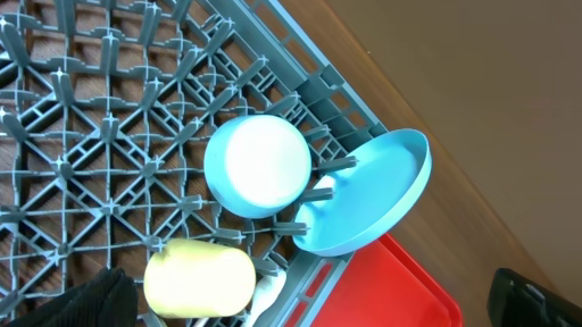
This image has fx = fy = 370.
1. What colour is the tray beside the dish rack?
The tray is red.
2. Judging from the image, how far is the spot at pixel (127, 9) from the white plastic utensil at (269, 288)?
~14.0 inches
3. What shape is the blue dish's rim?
Round, like a circle
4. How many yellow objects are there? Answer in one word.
One
